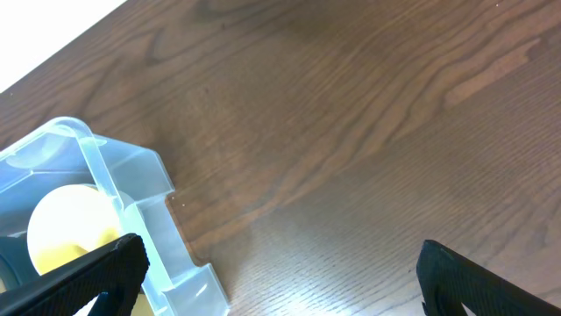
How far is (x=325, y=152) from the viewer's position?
0.342m

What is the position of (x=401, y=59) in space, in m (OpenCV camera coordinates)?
(0.145, -0.114, 0.331)

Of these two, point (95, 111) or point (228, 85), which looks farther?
point (95, 111)

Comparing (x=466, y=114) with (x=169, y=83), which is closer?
(x=466, y=114)

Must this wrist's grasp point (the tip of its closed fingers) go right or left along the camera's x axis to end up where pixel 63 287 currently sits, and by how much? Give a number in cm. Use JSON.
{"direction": "left", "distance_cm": 4.5}

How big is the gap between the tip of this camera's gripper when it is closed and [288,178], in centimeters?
25.3

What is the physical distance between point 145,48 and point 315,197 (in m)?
0.300

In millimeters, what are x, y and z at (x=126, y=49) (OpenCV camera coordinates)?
(-208, -147, 387)

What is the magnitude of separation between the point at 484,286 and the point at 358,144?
27.1 cm

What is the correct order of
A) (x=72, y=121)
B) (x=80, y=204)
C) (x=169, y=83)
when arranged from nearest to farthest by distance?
(x=72, y=121) < (x=80, y=204) < (x=169, y=83)

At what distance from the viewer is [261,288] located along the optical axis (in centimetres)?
34.9

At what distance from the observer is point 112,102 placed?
0.389 metres

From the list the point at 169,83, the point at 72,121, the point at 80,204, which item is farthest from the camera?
the point at 169,83

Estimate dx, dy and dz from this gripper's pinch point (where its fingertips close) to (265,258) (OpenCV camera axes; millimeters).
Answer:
(-15, 90, 255)

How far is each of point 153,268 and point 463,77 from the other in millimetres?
375

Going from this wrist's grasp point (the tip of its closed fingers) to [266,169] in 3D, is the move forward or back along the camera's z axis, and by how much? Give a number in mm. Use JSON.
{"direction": "forward", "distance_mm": 257}

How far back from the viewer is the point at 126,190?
28.1 cm

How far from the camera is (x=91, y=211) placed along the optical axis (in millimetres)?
313

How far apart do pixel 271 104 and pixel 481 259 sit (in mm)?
297

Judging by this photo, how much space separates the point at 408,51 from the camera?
0.330 meters

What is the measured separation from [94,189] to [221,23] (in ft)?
0.825

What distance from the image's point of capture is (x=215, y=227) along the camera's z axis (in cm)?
36.1

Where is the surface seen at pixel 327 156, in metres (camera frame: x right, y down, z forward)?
(0.059, 0.000, 0.341)

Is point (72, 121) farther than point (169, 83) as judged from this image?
No

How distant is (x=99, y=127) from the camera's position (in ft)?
1.281

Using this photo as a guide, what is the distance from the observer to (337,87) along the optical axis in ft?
1.121

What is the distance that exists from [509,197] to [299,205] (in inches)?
9.13
